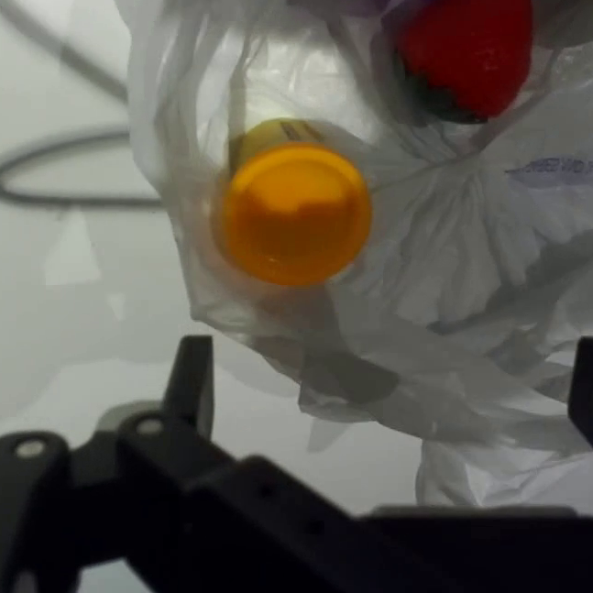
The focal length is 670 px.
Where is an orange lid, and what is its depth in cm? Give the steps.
Pixel: (296, 211)
Endpoints: (222, 214), (370, 214)
Span in the image = 370 - 222 = 148 px
Physical span ≈ 5.0 cm
Depth = focal length * physical span / span in the image = 670 * 5.0 / 148 = 22.6 cm
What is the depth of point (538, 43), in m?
0.254
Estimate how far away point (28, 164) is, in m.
0.265
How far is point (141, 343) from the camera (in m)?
0.313
